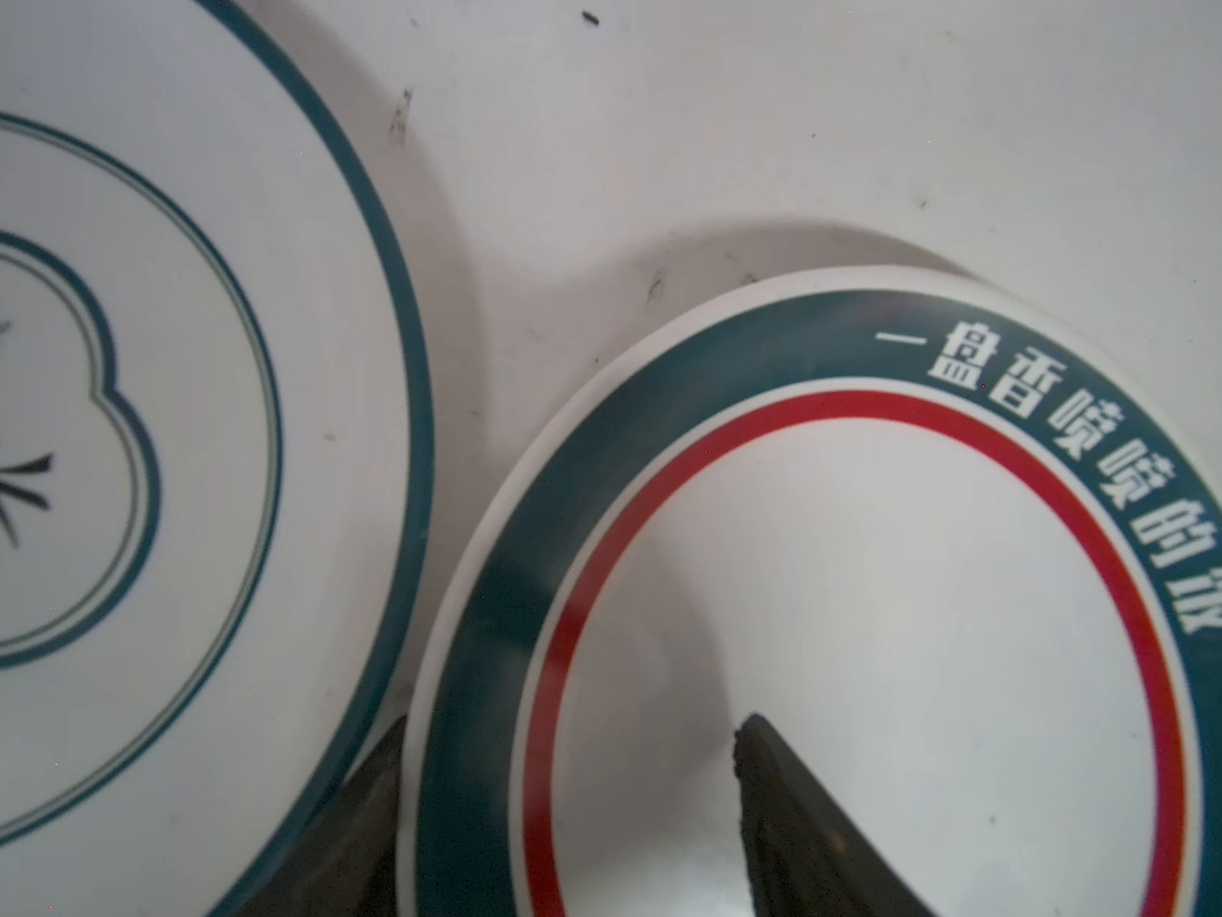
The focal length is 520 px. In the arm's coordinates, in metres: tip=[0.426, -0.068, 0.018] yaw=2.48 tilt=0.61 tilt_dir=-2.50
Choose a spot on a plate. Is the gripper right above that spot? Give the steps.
Plate: pixel (859, 517)
Going straight down, the gripper lands at: (572, 740)
Error right in the image ≈ 0.060 m
Error up in the image ≈ 0.038 m
Image right, in the arm's axes = (cos(yaw), sin(yaw)) = (cos(2.48), sin(2.48)) = (-0.789, 0.614)
Image up, in the arm's axes = (-sin(yaw), cos(yaw)) = (-0.614, -0.789)
Move = error right * image right + error up * image up = 0.060 * (-0.789, 0.614) + 0.038 * (-0.614, -0.789) = (-0.071, 0.007) m
New position = tip + move = (0.426, -0.068) + (-0.071, 0.007) = (0.355, -0.061) m
Distance to move = sqrt((-0.071)^2 + 0.007^2) = 0.071 m
Lined up (within 0.02 m)? 0.071 >= 0.02, so no
